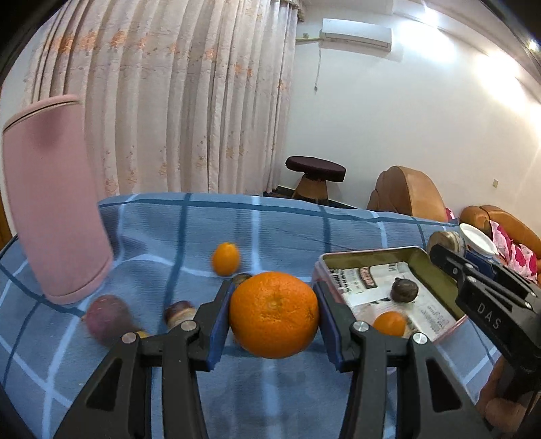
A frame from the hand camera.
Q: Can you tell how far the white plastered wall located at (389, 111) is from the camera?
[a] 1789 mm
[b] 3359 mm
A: a
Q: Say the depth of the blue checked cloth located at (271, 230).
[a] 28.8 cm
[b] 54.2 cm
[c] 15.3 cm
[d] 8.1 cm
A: a
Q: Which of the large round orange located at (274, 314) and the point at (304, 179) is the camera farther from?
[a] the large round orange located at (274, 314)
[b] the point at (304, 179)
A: b
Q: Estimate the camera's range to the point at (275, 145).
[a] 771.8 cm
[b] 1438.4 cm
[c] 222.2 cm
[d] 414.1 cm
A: c
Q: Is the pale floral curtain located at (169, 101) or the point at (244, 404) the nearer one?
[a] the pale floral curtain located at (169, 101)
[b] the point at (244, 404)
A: b
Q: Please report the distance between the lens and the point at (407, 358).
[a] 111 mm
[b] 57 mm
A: b
